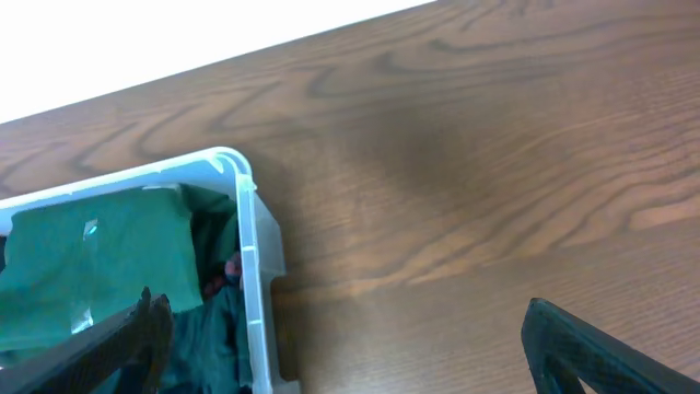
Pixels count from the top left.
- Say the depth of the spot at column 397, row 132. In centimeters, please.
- 42 centimeters
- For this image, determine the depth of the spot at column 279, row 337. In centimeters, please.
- 36 centimeters
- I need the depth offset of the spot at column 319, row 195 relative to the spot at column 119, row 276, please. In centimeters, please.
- 15 centimeters
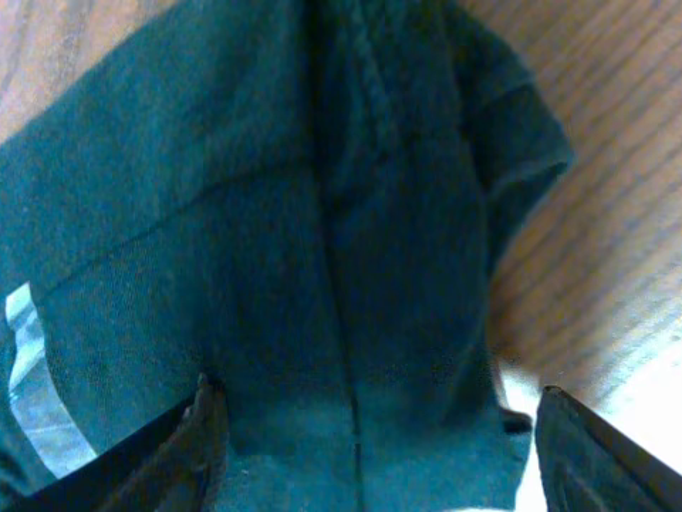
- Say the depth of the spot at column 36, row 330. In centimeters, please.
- 11 centimeters
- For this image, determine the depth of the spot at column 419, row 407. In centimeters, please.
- 9 centimeters
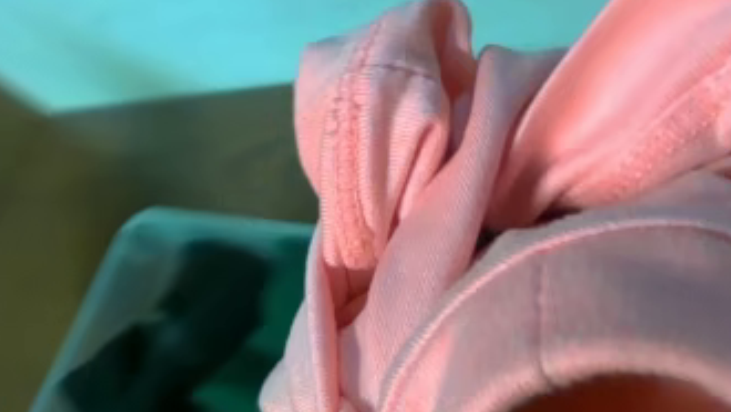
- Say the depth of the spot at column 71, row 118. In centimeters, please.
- 107 centimeters
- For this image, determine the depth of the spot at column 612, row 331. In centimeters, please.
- 8 centimeters
